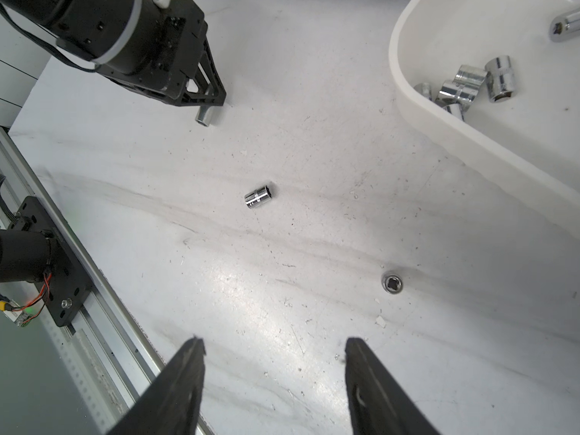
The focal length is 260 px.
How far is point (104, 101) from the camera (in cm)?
38.8
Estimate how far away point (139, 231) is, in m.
0.323
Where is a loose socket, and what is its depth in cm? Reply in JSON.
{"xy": [259, 195], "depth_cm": 27.2}
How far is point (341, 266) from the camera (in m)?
0.234
